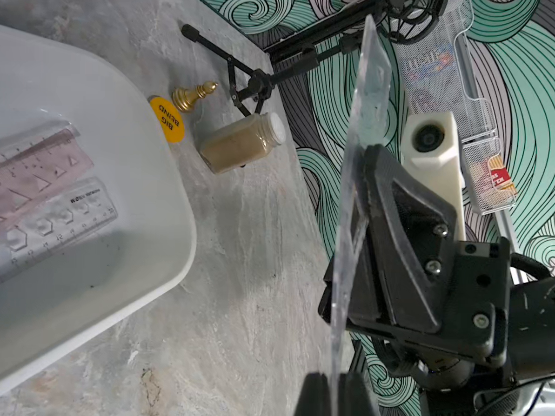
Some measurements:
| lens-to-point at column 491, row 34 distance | 0.600 metres |
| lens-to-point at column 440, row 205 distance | 0.150 metres |
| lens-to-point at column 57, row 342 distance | 0.182 metres |
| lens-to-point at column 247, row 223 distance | 0.480 metres |
